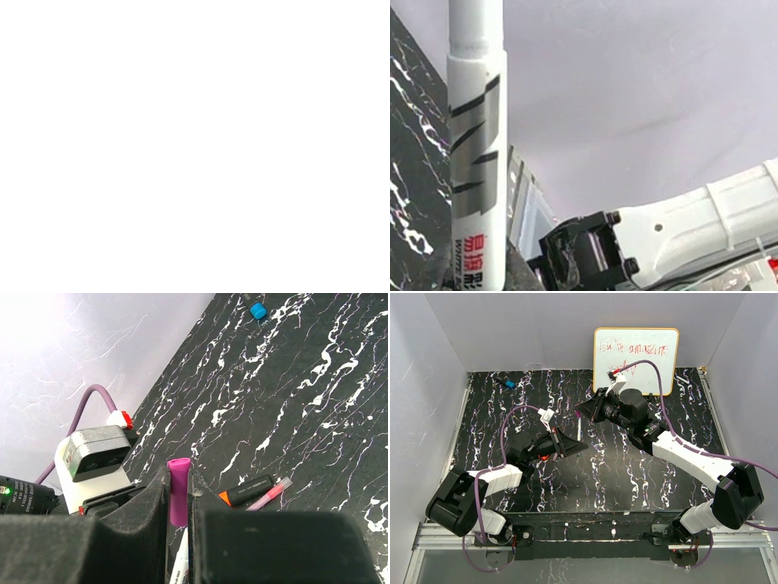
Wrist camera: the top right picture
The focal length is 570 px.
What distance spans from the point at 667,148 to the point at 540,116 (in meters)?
0.179

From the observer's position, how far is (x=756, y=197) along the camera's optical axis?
0.484 metres

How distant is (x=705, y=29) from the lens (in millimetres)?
731

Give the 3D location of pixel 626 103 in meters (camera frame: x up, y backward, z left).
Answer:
(0.055, -0.770, -0.052)

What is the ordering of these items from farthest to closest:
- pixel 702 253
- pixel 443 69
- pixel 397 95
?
pixel 443 69
pixel 397 95
pixel 702 253

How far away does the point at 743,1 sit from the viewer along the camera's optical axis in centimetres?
71.7

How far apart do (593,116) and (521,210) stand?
160 millimetres

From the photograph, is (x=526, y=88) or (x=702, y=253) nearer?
(x=702, y=253)

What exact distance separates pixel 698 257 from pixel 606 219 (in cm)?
8.3

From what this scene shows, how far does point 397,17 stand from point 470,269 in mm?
625

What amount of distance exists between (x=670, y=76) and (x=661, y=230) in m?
0.309

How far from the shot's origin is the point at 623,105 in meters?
0.771

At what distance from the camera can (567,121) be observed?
2.560 feet

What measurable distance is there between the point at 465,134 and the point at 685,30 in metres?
0.666

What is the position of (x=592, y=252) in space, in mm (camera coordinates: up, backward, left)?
(-94, -498, -6)

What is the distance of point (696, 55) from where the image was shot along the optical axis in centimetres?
74.5

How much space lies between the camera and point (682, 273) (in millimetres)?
504

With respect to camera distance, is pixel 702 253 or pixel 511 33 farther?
pixel 511 33

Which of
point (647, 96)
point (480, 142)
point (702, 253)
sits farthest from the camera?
point (647, 96)

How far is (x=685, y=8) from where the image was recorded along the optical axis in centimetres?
71.9

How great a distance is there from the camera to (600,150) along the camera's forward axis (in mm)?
802

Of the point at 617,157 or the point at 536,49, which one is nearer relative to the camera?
the point at 536,49

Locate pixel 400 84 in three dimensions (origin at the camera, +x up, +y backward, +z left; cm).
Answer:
(6.6, -59.5, 19.7)
